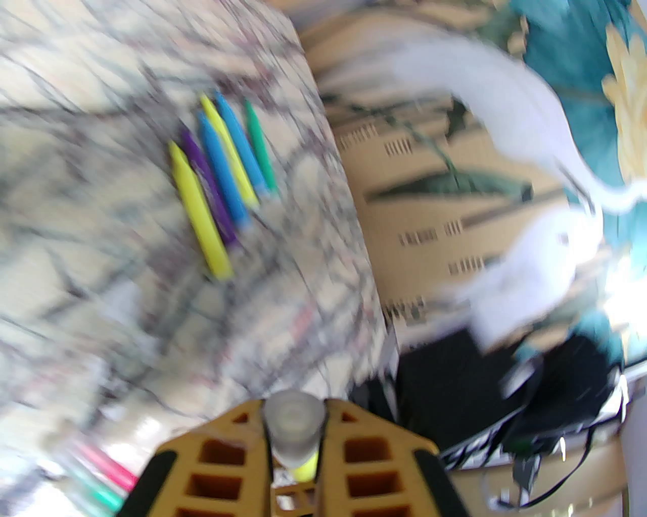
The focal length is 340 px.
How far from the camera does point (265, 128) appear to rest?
0.403 meters

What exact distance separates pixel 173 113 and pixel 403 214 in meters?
0.523

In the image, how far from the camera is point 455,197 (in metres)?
0.613

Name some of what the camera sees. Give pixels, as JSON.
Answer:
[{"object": "clear pen cap", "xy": [294, 426]}]

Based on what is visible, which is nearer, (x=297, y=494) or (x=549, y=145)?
(x=297, y=494)

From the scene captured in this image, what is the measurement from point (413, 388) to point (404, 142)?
0.614 metres

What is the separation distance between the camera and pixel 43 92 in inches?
6.16

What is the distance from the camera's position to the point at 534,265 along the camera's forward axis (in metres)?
0.576

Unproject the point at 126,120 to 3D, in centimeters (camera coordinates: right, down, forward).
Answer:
(-12.9, -9.9, 22.3)

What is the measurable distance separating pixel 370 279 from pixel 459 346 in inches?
21.95

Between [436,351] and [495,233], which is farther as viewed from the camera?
[495,233]

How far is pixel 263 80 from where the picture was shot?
1.378ft

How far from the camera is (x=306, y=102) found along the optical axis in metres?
0.536

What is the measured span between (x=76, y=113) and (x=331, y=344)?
0.406 m

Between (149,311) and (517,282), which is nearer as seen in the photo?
(149,311)

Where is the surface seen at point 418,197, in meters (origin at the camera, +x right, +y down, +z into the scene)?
(0.253, -0.102, 0.645)

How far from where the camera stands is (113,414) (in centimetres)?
17.3

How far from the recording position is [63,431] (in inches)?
5.43
